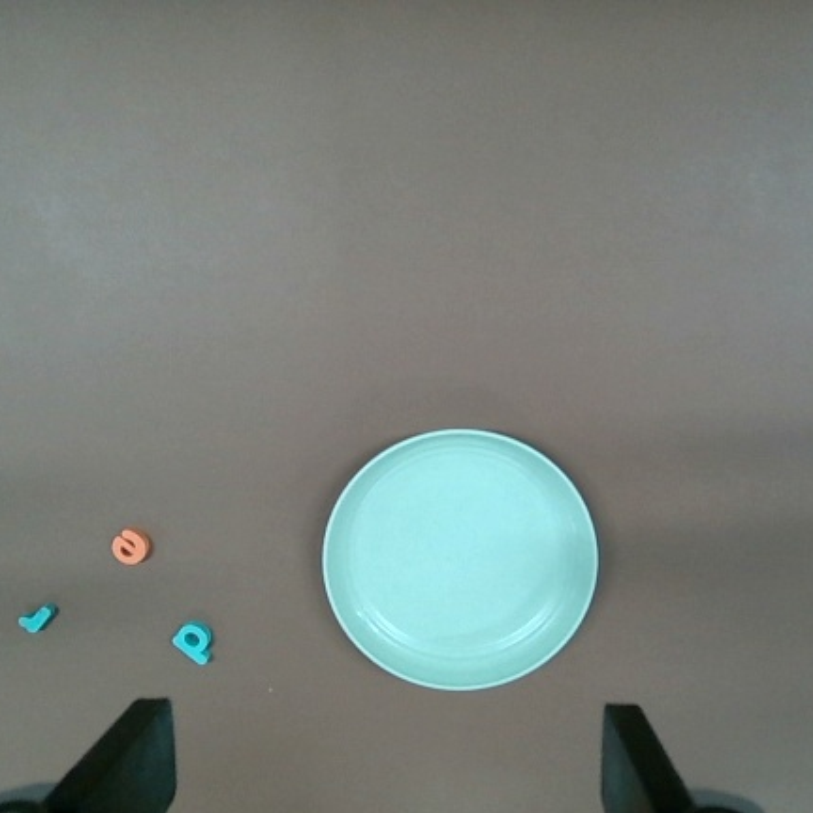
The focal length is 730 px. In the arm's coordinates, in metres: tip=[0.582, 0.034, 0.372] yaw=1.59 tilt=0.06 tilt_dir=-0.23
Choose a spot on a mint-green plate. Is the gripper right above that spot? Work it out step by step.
Mint-green plate: at (462, 544)
Spot straight below the gripper: (430, 449)
Gap right in the image ≈ 0.022 m
Gap up in the image ≈ -0.073 m
Image right, in the arm's axes = (cos(yaw), sin(yaw)) = (cos(1.59), sin(1.59)) = (-0.019, 1.000)
Image up, in the arm's axes = (-sin(yaw), cos(yaw)) = (-1.000, -0.019)
Move = gap right × image right + gap up × image up = 0.022 × (-0.019, 1.000) + (-0.073) × (-1.000, -0.019) = (0.073, 0.023) m
Target = tip + move = (0.582, 0.034) + (0.073, 0.023) = (0.655, 0.057) m
Distance to move = √(0.073² + 0.023²) = 0.077 m
Lined up (within 0.02 m)? 0.077 ≥ 0.02, so no
